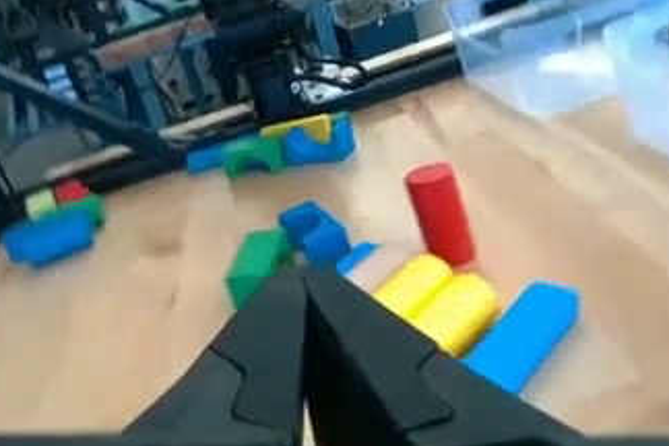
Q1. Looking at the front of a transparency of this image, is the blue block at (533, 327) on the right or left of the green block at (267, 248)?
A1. Right

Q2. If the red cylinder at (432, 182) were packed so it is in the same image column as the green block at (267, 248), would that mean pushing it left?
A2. Yes

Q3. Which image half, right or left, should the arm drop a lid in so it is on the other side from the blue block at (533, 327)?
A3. Left

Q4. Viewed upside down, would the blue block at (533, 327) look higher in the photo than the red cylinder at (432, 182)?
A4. Yes

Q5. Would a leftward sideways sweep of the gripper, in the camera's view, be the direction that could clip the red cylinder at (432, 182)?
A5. No

